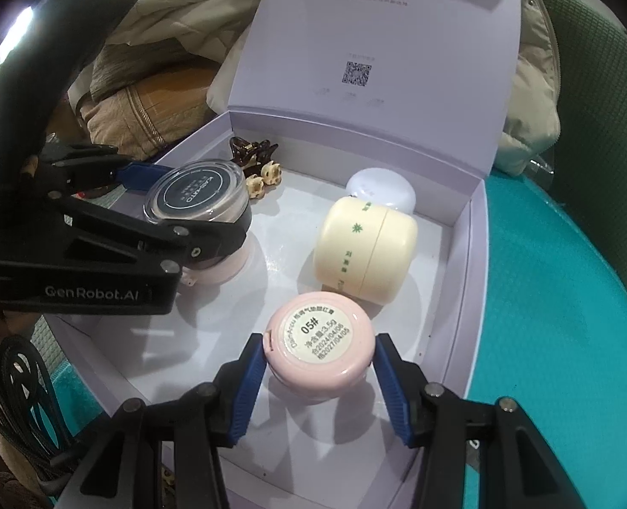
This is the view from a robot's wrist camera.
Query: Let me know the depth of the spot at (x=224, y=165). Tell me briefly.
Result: Roughly 15.1 cm.
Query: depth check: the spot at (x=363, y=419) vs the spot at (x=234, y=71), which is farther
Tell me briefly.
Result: The spot at (x=234, y=71) is further away.
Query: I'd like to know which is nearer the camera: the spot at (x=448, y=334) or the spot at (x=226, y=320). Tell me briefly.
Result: Pretty sure it's the spot at (x=448, y=334).
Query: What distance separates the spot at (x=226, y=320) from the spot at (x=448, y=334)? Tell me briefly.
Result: Just about 12.7 cm.
